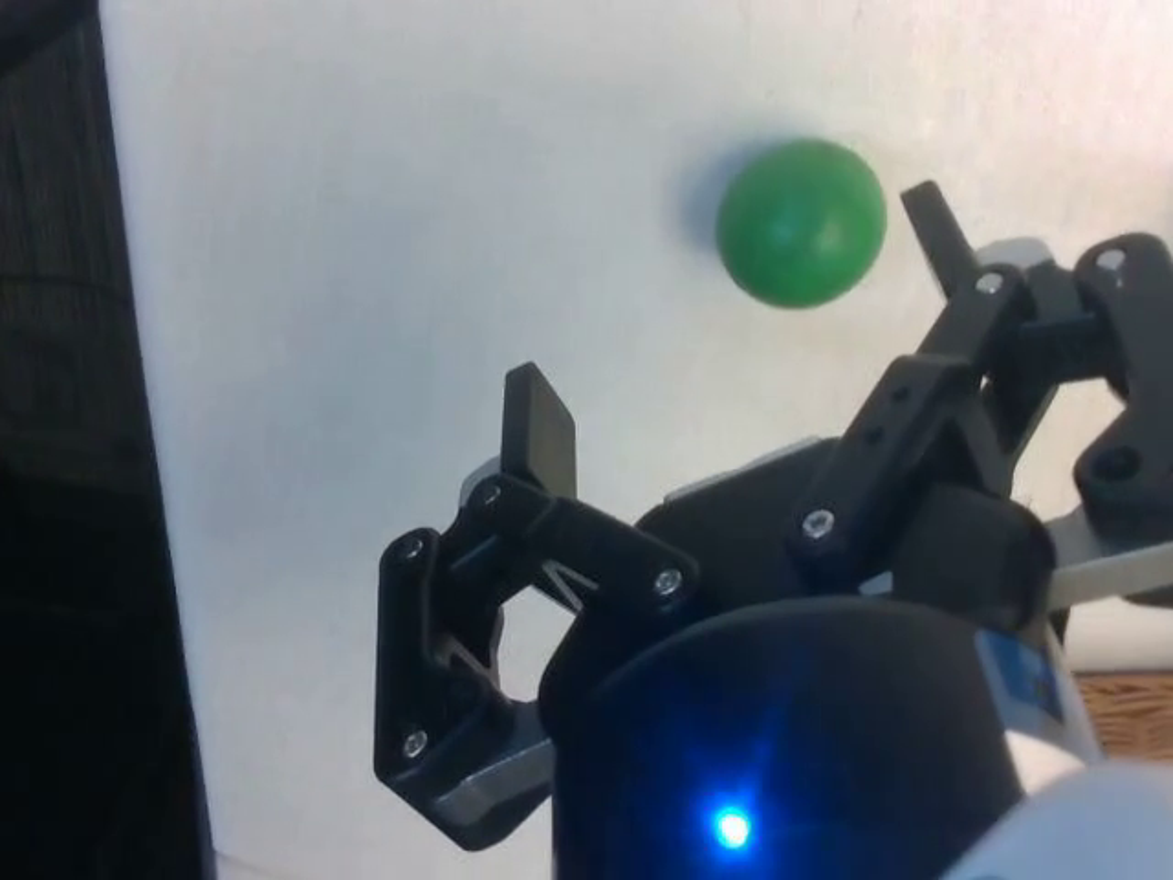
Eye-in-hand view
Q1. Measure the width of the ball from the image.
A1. 4.3 cm.

